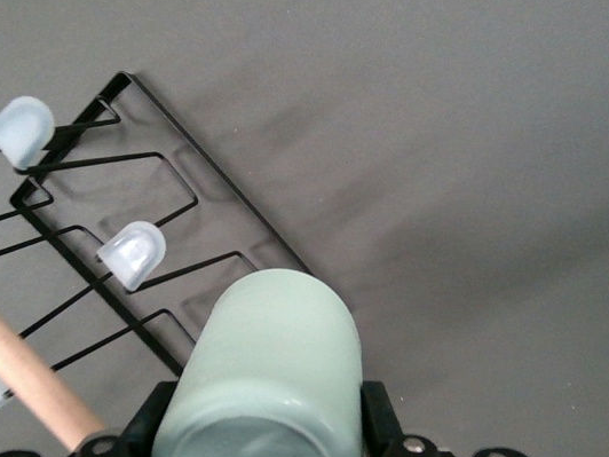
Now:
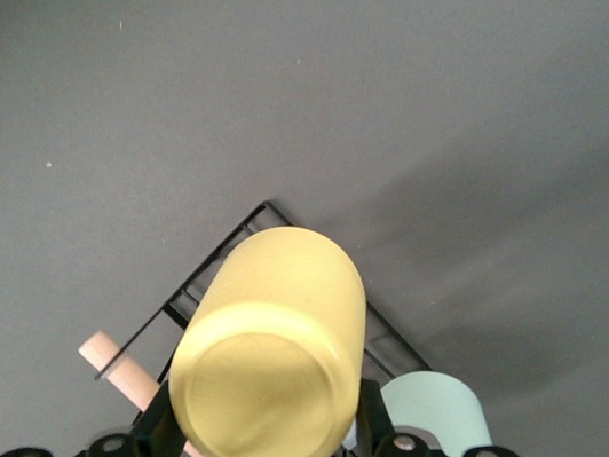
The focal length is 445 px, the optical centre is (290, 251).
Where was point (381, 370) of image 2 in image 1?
hidden
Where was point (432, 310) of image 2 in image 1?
[320, 211]
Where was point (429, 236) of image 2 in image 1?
[315, 119]
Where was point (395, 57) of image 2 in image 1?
out of view
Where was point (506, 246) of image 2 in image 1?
[403, 132]
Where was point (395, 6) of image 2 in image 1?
out of view
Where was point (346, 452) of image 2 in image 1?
hidden
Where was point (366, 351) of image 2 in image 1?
[245, 259]
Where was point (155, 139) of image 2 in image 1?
out of view
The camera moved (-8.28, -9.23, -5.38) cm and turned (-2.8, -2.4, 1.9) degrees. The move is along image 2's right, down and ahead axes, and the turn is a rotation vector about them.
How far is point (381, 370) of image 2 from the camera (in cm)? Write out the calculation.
In image 1: hidden, so can't triangulate
Estimated depth ≈ 38.0 cm
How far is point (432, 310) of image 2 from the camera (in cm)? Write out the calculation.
In image 1: (320, 211)
Lens distortion: small
With the camera's turn undone = (320, 211) rotated by (2.8, 2.4, -1.9) degrees = (337, 187)
Shift in y = 187 − 310 = -123 px
Pixels from centre = 187 − 251 = -64 px
Depth = (focal length × move down − pixels from centre × move ahead) ÷ shift = (445 × (-9.23) − (-64) × (-5.38)) ÷ (-123) = (-4107.35 − 344.32) ÷ (-123) = -4451.67 ÷ (-123) = 36.2 cm
